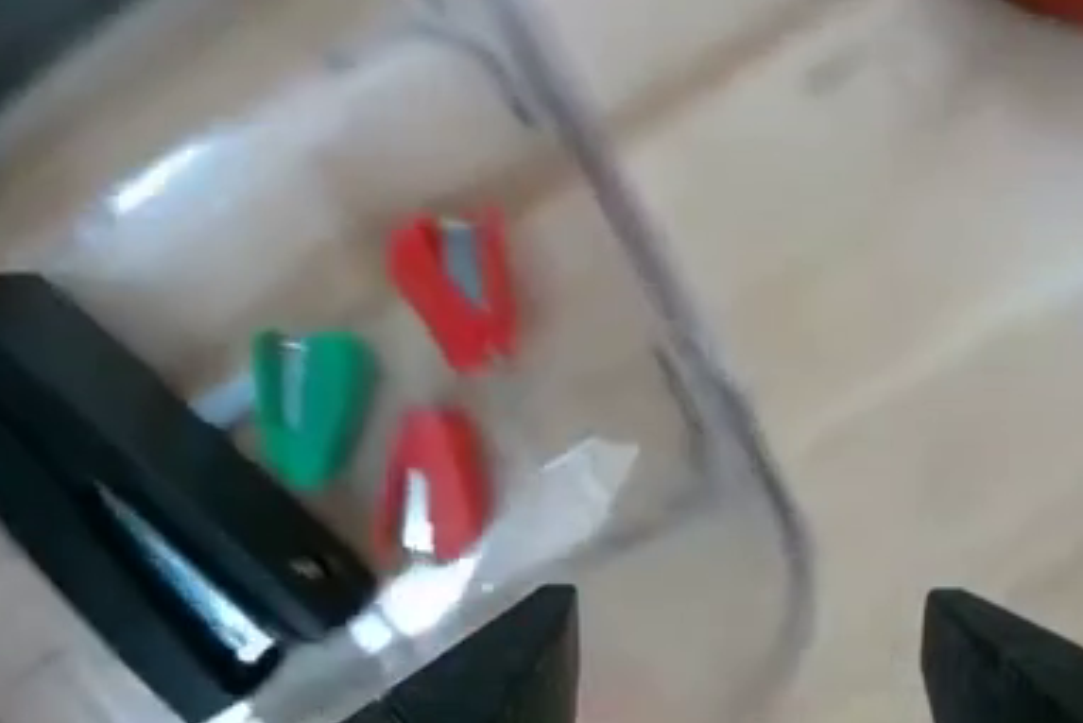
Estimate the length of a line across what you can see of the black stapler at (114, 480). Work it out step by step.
Physical size ~ 5.1 cm
Endpoints: (35, 559), (188, 407)
Size in pixels = sqrt((188 - 35)**2 + (559 - 407)**2) = 216 px
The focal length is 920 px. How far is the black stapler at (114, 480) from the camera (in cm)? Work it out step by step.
Distance = focal length * physical size / size in pixels = 920 * 5.1 / 216 = 21.7 cm
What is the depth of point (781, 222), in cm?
23.0
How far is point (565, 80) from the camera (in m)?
0.225
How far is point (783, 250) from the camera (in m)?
0.232
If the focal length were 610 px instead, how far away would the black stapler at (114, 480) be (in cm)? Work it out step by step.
Distance = focal length * physical size / size in pixels = 610 * 5.1 / 216 = 14.4 cm
